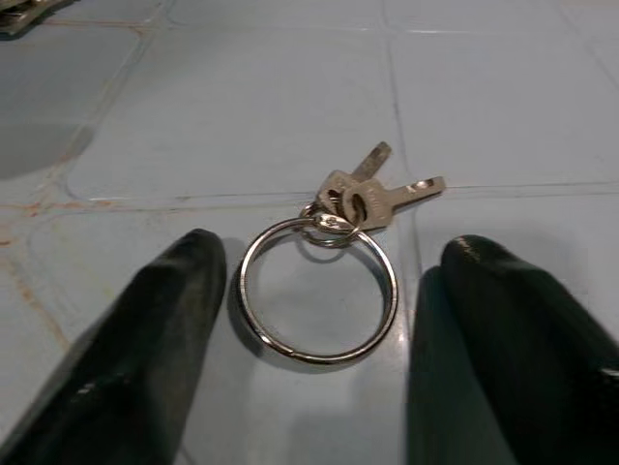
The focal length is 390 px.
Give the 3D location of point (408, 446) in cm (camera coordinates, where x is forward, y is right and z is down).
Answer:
(8.2, 2.0, 4.6)

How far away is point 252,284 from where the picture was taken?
10.2 centimetres

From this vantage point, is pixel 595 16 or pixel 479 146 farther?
pixel 595 16

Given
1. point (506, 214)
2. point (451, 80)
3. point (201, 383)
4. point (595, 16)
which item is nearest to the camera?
point (201, 383)

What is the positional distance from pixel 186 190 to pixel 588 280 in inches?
4.71

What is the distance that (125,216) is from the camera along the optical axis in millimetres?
112

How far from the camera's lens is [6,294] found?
0.094 metres

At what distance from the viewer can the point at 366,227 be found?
0.374 ft

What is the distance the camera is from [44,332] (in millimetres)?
90

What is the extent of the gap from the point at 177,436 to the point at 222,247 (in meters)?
0.046

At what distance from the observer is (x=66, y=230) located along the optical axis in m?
0.108

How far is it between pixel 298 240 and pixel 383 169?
0.136ft

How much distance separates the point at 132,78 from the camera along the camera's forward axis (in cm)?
15.1

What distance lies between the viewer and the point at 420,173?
0.132 meters

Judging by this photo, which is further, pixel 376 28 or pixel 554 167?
pixel 376 28

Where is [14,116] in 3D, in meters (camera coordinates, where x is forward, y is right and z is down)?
(0.132, -0.101, -0.036)
